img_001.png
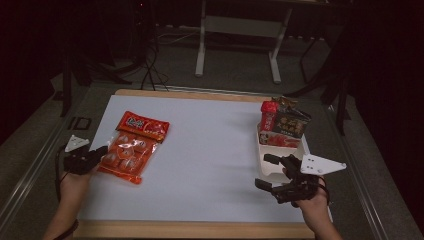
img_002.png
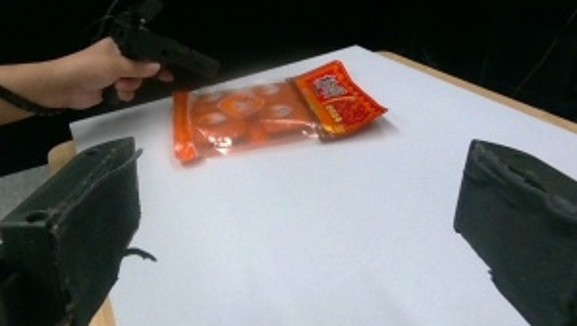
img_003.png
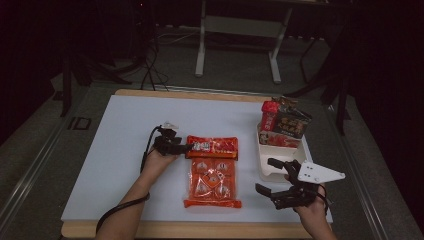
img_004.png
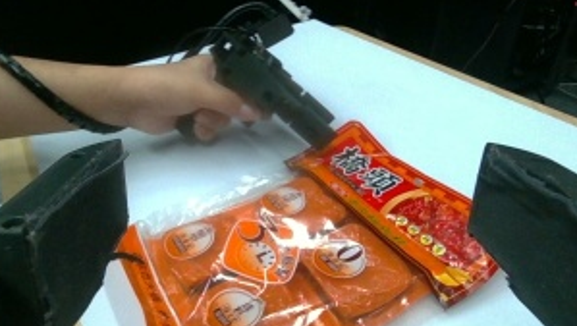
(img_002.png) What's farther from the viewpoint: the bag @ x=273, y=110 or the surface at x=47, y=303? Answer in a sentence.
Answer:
Of the bag @ x=273, y=110 and the surface at x=47, y=303, the more distant from the viewpoint is the bag @ x=273, y=110.
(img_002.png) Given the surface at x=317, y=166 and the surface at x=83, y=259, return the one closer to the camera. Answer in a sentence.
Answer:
For the surface at x=317, y=166 versus the surface at x=83, y=259, closer to the camera is the surface at x=83, y=259.
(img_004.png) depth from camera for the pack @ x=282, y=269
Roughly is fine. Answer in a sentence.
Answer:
The range from the camera to the pack @ x=282, y=269 is 28 cm.
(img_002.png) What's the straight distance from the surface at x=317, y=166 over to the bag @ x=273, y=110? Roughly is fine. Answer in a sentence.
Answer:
The distance separating the surface at x=317, y=166 and the bag @ x=273, y=110 is roughly 11 cm.
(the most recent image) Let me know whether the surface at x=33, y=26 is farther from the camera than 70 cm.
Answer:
Yes.
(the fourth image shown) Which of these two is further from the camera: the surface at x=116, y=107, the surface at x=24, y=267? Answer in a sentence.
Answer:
Ranking the surface at x=116, y=107 and the surface at x=24, y=267 by depth, the farther comes out as the surface at x=116, y=107.
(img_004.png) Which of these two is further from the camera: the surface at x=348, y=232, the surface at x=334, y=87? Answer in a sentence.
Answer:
Of the pair the surface at x=348, y=232 and the surface at x=334, y=87, the one farther out is the surface at x=334, y=87.
